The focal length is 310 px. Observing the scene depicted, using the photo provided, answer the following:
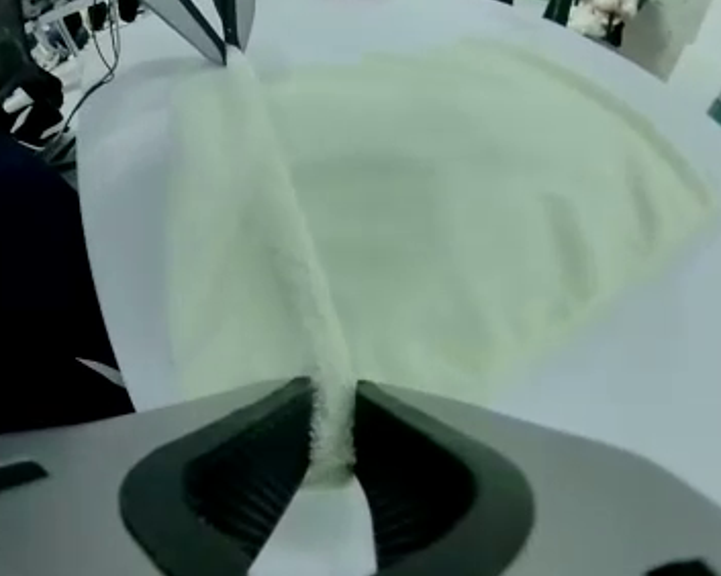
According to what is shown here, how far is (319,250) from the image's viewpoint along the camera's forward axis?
0.492 feet

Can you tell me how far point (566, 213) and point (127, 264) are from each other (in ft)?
0.891

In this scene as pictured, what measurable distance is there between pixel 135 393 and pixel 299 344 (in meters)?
0.084

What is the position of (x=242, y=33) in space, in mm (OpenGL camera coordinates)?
(-95, 207, -188)

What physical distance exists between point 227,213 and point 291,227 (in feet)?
0.152

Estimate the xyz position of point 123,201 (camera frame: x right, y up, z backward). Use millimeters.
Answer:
(-167, 56, -174)

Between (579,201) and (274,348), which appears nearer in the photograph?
(274,348)

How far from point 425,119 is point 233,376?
0.213 m

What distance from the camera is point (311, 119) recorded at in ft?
0.676

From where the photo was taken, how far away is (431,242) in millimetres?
153

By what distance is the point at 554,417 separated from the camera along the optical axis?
0.413ft

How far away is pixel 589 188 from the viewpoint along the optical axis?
184mm

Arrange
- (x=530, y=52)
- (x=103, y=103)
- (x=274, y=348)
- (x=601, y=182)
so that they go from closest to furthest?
(x=274, y=348) → (x=601, y=182) → (x=103, y=103) → (x=530, y=52)

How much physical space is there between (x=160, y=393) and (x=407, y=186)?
166 mm

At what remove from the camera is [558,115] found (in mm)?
222

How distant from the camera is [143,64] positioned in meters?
0.276

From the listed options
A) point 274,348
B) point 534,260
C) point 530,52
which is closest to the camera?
point 274,348

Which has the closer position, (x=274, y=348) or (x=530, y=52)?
(x=274, y=348)

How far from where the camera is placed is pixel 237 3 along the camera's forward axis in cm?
16.7

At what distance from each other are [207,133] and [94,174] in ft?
0.341

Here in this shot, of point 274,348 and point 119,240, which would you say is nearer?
point 274,348

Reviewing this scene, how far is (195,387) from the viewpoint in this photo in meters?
0.132

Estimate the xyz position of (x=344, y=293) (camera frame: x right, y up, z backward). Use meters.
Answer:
(-0.008, -0.003, -0.148)
